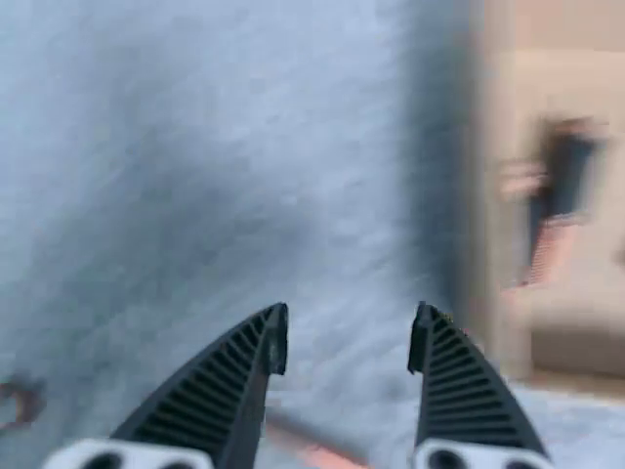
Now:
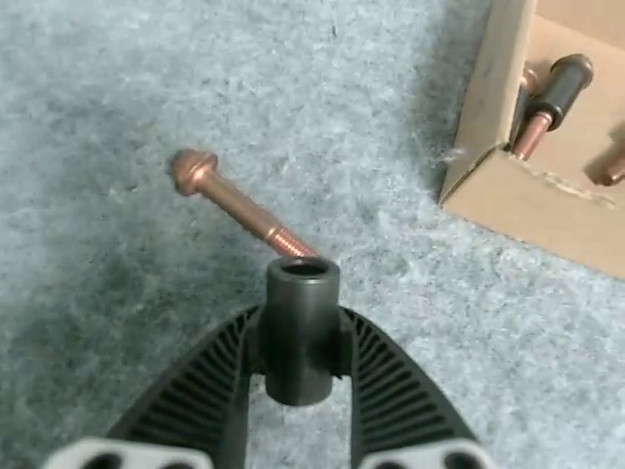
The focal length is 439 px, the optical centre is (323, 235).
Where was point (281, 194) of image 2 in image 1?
[302, 400]
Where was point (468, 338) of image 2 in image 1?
out of view
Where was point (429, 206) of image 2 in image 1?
hidden
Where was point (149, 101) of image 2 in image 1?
[159, 333]
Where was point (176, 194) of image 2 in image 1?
hidden
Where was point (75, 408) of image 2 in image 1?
out of view
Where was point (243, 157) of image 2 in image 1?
hidden
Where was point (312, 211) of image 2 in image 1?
[338, 407]
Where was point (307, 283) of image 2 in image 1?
out of view
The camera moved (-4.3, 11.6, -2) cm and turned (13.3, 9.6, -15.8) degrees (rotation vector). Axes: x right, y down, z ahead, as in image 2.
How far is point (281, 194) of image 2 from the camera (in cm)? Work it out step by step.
Same point in image 1: (302, 400)
Lens distortion: small
Without the rotation = (302, 400) rotated by (-13.3, -9.6, 15.8) degrees = (153, 511)
Disparity in y = 511 - 194 = 317 px
Pixels from centre = 511 - 235 = 276 px
Depth = (focal length * move down - pixels from centre * move ahead) / disparity = (439 * 11.6 - 276 * (-2)) / 317 = (5092.4 - (-552)) / 317 = 5644.4 / 317 = 17.8 cm
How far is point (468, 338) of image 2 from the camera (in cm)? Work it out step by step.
Same point in image 1: out of view, so can't triangulate
Estimated depth ≈ 17.0 cm
